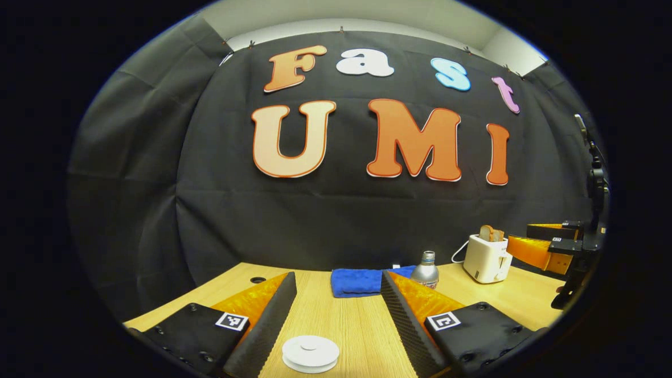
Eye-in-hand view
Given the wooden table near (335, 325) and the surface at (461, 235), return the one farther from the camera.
Checking the wooden table near (335, 325) against the surface at (461, 235), the farther from the camera turns out to be the surface at (461, 235).
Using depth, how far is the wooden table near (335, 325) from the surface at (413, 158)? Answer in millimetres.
Taking depth into account, the wooden table near (335, 325) and the surface at (413, 158) are 597 mm apart.
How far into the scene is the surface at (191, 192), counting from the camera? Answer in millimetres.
Relative to the camera, the surface at (191, 192) sits at a depth of 558 mm.
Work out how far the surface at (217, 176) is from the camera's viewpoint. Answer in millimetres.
The depth of the surface at (217, 176) is 602 mm.
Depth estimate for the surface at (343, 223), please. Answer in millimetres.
The camera sees the surface at (343, 223) at a depth of 608 mm.
